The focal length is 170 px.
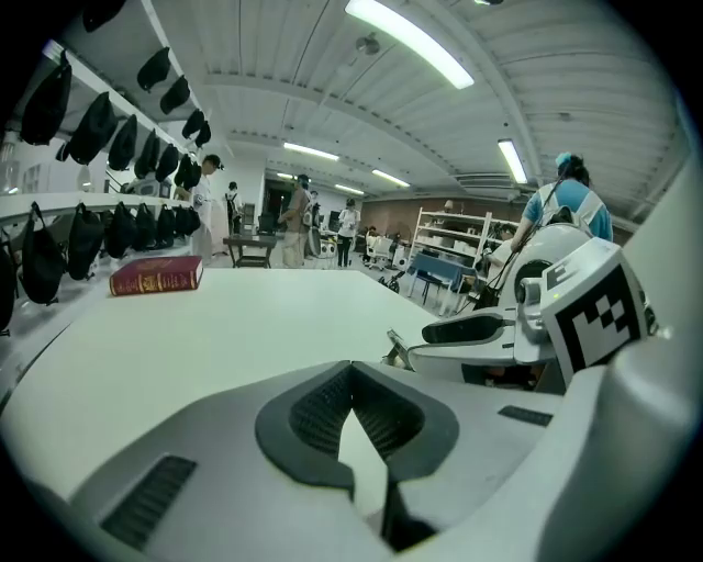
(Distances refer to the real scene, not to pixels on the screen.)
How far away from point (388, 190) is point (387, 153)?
202.4 centimetres

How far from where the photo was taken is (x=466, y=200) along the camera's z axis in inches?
147.53

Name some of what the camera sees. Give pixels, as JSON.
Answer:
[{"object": "clip", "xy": [397, 349]}]

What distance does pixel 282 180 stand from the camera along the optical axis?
4.659 m

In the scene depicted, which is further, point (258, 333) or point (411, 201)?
point (411, 201)

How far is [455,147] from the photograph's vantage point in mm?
2305

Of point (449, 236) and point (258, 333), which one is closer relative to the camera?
point (258, 333)

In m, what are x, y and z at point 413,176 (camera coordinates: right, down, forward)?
(1.842, -3.071, 4.229)

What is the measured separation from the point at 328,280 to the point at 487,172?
14.483 ft

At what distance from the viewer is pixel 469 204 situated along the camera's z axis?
3.683 meters

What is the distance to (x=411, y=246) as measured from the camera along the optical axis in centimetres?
482.3

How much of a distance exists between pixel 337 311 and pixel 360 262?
4.437m

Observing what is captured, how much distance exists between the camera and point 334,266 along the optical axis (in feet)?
12.448

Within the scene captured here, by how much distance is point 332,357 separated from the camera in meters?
0.230

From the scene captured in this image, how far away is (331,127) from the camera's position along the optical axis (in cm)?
256.5

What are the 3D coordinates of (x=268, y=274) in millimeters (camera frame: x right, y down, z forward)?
(-250, -18, 479)

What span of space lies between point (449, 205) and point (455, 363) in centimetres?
471.3

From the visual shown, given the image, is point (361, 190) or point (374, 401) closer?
point (374, 401)
